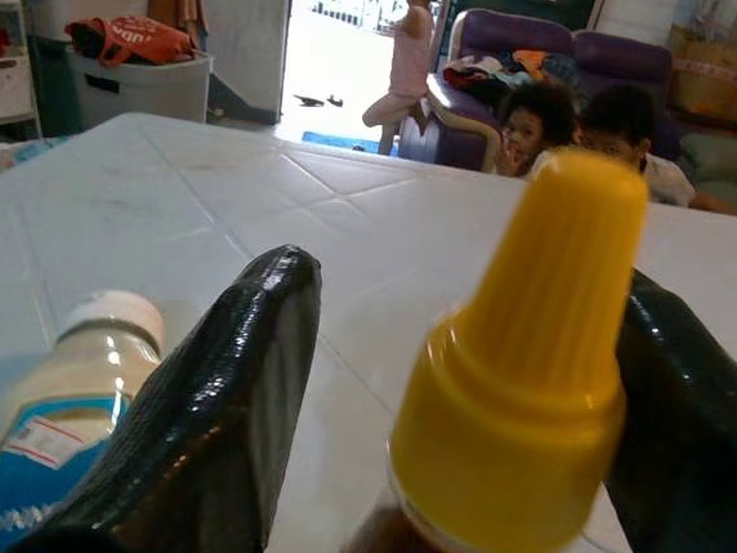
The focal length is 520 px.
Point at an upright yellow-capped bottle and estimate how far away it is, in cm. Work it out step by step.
Position in the image: (521, 361)
Edges: (427, 335), (625, 410)
Size in pixels = √((625 - 427)² + (410 - 335)²) = 212 px
True size ≈ 2.7 cm
Depth = focal length × true size / size in pixels = 520 × 2.7 / 212 = 6.6 cm
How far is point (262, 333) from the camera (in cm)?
6.9
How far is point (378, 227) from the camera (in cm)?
41.1
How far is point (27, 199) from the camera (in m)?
0.35
